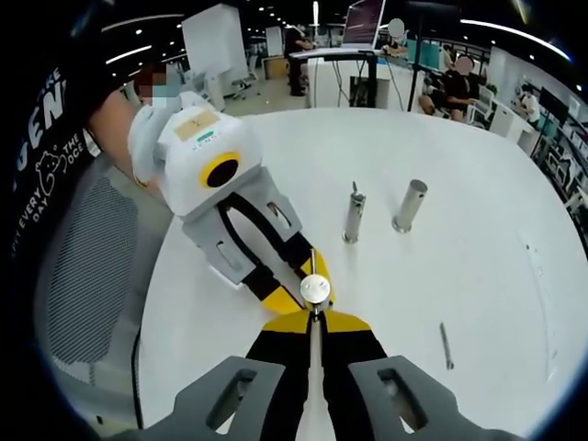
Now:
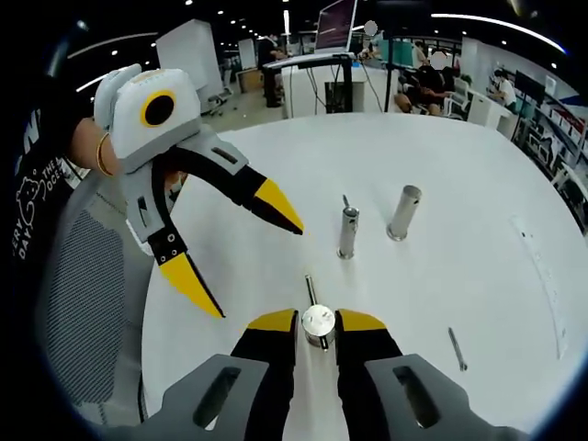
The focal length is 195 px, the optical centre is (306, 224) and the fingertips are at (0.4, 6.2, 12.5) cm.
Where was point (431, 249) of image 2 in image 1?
[432, 245]
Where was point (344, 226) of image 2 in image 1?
[351, 210]
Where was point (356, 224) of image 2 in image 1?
[362, 209]
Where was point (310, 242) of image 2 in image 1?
[318, 223]
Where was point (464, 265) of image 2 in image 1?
[463, 266]
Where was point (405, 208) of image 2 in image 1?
[411, 201]
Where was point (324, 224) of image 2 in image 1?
[334, 209]
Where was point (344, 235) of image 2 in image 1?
[351, 219]
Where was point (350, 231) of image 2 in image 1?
[356, 216]
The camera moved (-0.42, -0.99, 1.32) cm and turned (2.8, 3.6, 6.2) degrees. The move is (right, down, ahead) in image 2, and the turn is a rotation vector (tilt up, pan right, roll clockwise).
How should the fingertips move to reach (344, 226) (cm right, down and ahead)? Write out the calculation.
In image 1: (351, 210)
Lens distortion: too large to triangulate
Depth by eye ~ 16.2 cm
Right of the camera ~ 3.3 cm
Down from the camera ~ 0.1 cm
Offset = (right, down, depth) - fingertips = (3.3, 0.1, 16.2) - (0.4, 6.2, 12.5) = (2.9, -6.1, 3.7) cm
Between the fingers? no
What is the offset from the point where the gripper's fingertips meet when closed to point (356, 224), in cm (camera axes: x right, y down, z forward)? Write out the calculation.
In image 1: (362, 209)
Lens distortion: too large to triangulate
Depth by eye ~ 15.7 cm
Right of the camera ~ 4.2 cm
Down from the camera ~ 0.0 cm
Offset = (right, down, depth) - fingertips = (4.2, 0.0, 15.7) - (0.4, 6.2, 12.5) = (3.8, -6.2, 3.2) cm
Between the fingers? no
